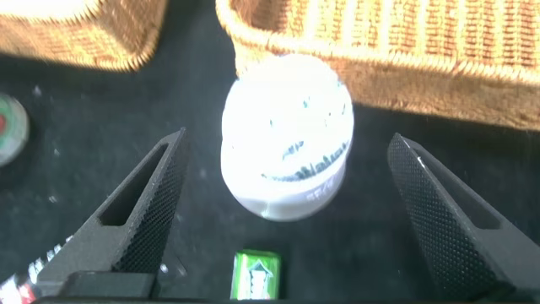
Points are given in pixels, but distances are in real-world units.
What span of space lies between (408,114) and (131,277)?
0.207m

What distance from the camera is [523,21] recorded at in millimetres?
212

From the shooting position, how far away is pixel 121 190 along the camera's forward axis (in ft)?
0.305

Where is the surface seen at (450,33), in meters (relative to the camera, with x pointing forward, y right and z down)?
(0.213, 0.143, -0.095)

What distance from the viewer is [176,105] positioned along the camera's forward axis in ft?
0.715

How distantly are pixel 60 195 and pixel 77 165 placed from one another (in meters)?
0.026

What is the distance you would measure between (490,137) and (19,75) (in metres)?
0.379

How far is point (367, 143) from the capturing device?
0.672 ft

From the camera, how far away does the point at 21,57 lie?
0.760ft

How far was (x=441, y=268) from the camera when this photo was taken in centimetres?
8.8

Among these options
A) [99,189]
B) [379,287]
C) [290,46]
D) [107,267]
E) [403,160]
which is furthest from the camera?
[99,189]

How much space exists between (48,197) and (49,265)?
0.597ft

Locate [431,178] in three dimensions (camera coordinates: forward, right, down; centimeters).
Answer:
(9.7, 5.8, 0.9)

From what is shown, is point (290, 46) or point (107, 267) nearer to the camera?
point (107, 267)

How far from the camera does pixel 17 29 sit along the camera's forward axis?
0.188 m

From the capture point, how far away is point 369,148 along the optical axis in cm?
20.4

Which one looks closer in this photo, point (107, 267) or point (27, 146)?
point (107, 267)

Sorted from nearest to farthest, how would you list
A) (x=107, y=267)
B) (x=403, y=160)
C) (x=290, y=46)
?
(x=107, y=267) < (x=403, y=160) < (x=290, y=46)

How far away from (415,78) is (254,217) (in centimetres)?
13.9

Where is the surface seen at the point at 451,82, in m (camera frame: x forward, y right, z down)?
(0.158, 0.107, -0.042)

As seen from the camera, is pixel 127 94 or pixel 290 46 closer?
pixel 290 46

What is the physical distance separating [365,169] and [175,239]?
0.150 metres

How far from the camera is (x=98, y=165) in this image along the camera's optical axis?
0.214 meters
